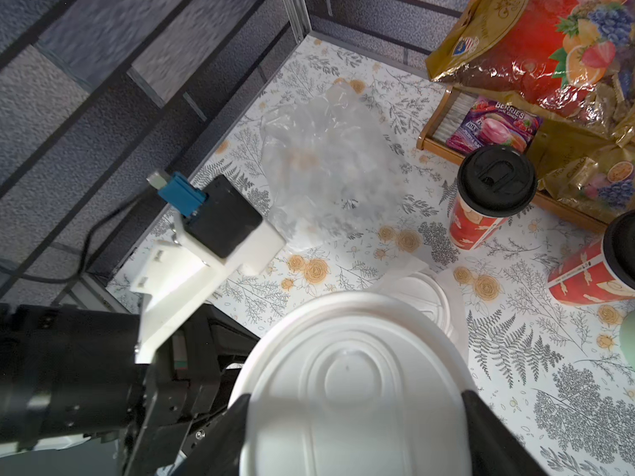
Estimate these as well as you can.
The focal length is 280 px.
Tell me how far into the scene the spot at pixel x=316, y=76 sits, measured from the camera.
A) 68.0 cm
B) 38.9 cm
A
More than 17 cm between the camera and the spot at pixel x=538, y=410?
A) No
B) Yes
B
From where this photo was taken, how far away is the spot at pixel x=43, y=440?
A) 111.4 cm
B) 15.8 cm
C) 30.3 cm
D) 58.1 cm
B
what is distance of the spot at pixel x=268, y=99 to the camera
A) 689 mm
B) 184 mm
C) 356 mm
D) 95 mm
A
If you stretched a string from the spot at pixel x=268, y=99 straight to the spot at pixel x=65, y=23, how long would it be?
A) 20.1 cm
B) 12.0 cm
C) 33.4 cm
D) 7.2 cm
C
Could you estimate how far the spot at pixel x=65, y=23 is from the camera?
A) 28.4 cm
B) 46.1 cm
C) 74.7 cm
B
